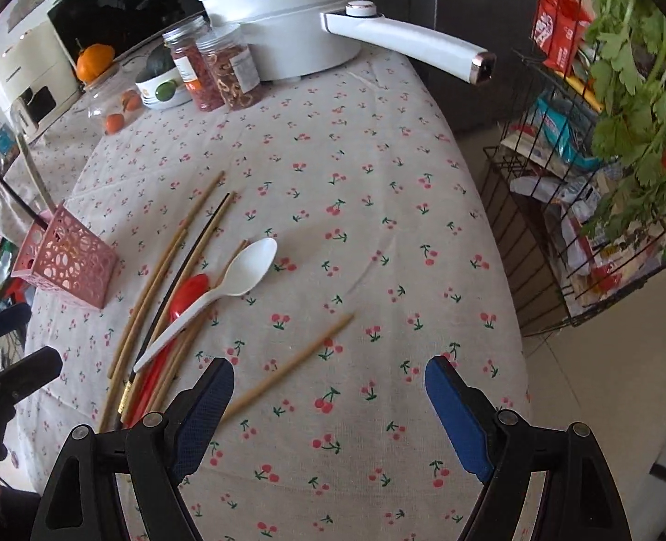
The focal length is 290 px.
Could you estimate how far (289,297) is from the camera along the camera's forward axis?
0.207m

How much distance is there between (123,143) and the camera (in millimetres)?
351

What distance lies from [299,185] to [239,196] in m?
0.060

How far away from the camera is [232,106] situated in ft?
1.071

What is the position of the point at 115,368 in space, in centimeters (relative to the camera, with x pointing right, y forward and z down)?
(-19.6, 19.0, 8.5)

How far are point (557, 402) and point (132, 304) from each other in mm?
708

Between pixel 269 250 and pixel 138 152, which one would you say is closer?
pixel 269 250

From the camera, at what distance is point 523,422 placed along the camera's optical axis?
0.063 m

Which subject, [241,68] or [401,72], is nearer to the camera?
[241,68]

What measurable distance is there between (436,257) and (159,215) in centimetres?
27.8

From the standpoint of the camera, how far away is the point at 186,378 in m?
0.186

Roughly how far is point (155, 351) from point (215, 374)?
0.450 ft

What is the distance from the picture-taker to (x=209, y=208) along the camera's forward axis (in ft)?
0.847

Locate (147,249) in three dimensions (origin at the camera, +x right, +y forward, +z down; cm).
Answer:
(-19.0, 24.7, -2.4)

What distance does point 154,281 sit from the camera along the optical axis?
0.223 meters

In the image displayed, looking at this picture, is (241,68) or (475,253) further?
(241,68)

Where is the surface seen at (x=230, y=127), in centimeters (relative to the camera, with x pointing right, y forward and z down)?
(-12.8, 31.3, -18.3)

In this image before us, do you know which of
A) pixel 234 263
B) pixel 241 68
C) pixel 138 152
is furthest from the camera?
pixel 138 152

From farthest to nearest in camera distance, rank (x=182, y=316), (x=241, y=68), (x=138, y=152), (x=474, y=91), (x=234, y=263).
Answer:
(x=474, y=91) → (x=138, y=152) → (x=241, y=68) → (x=234, y=263) → (x=182, y=316)

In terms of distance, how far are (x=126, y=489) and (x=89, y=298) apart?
18.6cm

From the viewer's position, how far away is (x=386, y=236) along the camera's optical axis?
0.720 feet

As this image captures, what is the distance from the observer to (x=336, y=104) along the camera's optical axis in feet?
1.009

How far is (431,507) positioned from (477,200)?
243mm
